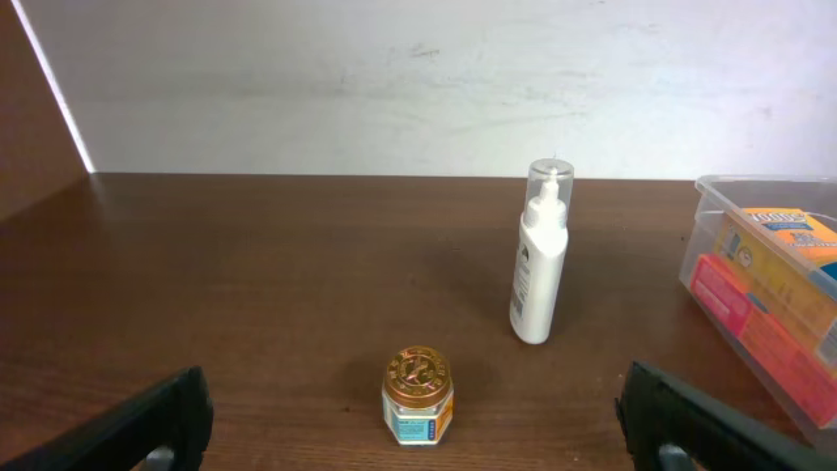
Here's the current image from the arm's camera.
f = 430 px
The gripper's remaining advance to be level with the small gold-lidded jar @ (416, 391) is 4.4 in.
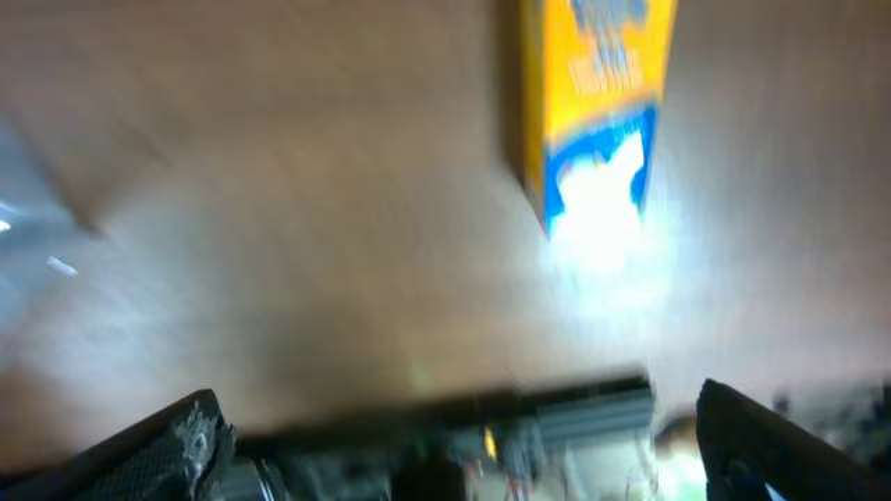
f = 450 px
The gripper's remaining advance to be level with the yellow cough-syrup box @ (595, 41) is 5.7 in.
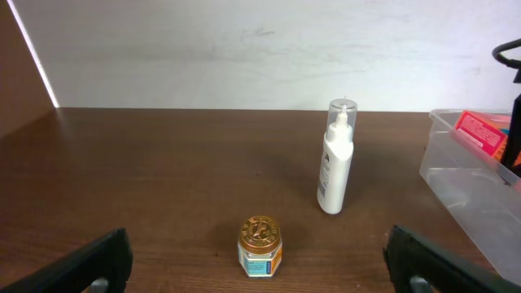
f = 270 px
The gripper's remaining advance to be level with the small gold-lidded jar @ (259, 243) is 4.4 in.
